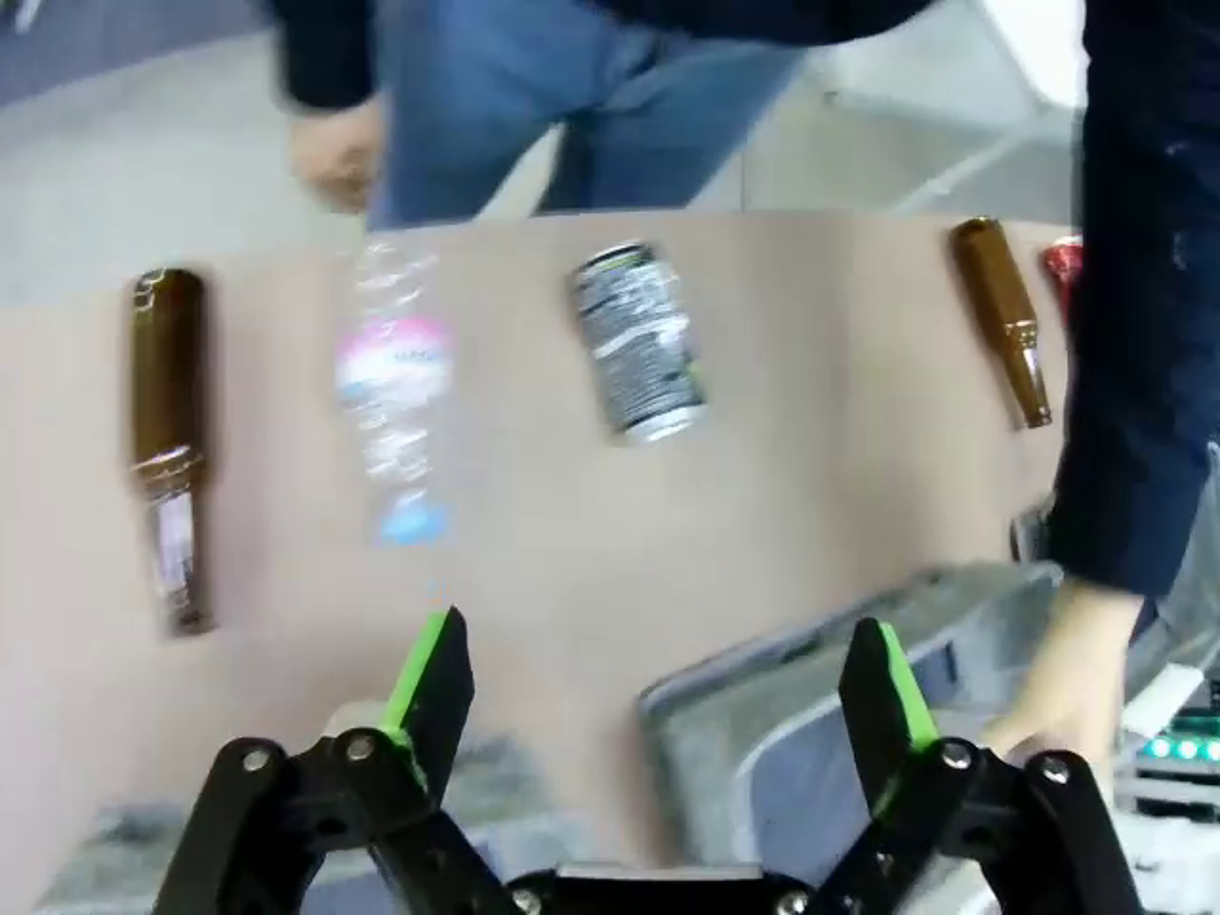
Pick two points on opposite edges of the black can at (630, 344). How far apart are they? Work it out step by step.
Physical size ≈ 6.4 cm
Edge pixels: (589, 358), (689, 326)
Size in the image = √((689 − 589)² + (358 − 326)²) = 105 px
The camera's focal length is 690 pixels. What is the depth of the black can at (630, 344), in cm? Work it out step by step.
Distance from the camera = focal length × physical size ÷ size in the image = 690 × 6.4 ÷ 105 = 42.1 cm
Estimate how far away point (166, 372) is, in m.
0.308
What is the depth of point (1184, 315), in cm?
23.3
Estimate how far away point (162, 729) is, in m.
0.312
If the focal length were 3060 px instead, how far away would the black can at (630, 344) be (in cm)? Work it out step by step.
Distance from the camera = focal length × physical size ÷ size in the image = 3060 × 6.4 ÷ 105 = 186.5 cm
